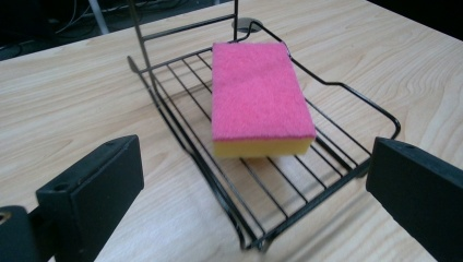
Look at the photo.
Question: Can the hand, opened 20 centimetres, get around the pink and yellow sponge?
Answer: yes

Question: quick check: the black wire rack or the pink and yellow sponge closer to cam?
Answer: the pink and yellow sponge

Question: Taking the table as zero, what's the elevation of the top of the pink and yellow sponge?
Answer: 6.5 centimetres

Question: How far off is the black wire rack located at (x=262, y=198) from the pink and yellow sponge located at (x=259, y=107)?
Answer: 7.6 centimetres

